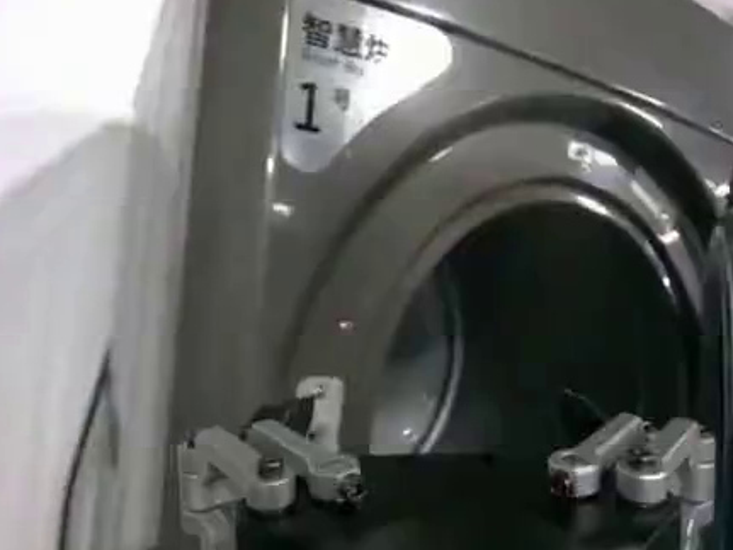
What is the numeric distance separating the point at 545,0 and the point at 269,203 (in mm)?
308

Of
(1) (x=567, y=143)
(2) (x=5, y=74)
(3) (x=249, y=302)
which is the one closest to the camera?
(3) (x=249, y=302)

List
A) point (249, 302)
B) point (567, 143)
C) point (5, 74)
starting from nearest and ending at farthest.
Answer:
point (249, 302)
point (567, 143)
point (5, 74)

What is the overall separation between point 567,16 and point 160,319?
0.417 meters

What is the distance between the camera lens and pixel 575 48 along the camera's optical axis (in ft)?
1.586

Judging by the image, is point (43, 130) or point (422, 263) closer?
point (422, 263)

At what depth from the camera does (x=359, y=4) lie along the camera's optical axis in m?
0.385

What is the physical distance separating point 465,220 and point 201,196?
0.193 meters

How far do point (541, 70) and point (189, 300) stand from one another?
13.16 inches

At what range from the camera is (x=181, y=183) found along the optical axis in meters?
0.371

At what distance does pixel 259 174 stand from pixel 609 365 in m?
0.406

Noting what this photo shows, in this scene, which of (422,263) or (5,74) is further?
(5,74)

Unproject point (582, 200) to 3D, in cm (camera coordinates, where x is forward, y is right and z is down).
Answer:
(49.6, 19.7, -6.8)

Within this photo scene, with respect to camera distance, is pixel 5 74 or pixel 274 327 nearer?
pixel 274 327

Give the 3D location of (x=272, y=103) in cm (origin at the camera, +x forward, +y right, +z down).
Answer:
(35.7, -5.7, -10.7)

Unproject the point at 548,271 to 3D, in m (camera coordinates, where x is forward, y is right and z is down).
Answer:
(0.556, 0.186, -0.003)

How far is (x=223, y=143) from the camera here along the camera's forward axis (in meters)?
0.358

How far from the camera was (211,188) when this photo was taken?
1.171 feet

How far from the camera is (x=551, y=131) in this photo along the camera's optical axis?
47.8 centimetres

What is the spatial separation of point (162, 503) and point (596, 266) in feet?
1.428

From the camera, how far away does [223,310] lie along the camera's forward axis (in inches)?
13.78

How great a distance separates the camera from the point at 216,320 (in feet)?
1.147

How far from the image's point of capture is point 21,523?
923 millimetres
